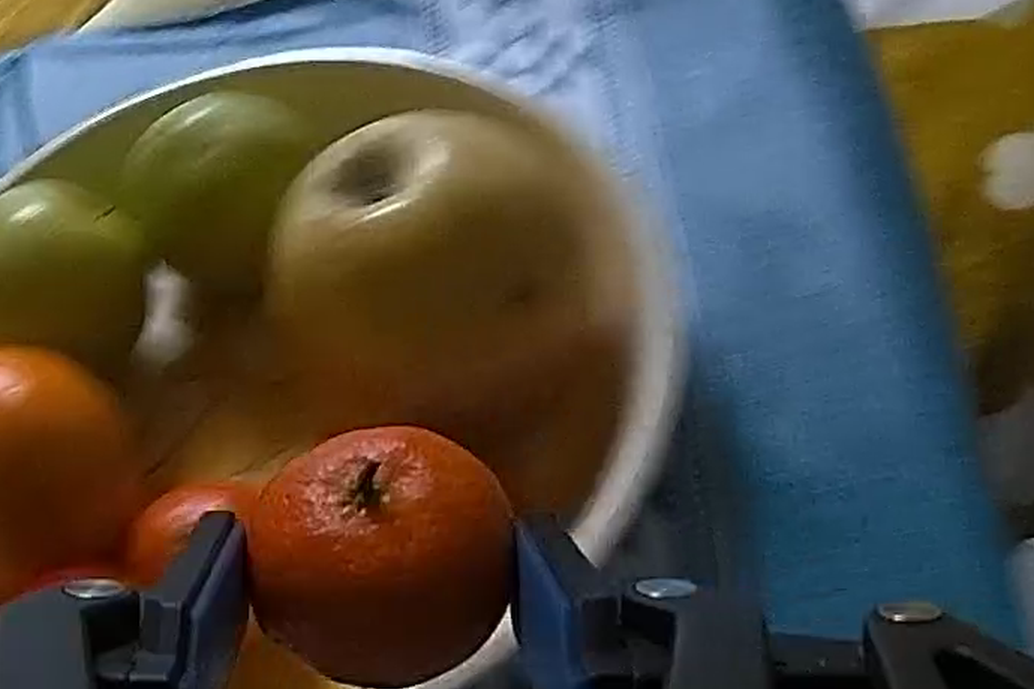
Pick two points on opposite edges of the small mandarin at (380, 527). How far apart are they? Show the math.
Actual span: about 3.2 cm
Edges: (380, 429), (380, 686)
Span in the image = 686 - 429 = 257 px
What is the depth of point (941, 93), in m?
0.54
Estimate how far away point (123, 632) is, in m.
0.10
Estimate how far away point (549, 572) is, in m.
0.12
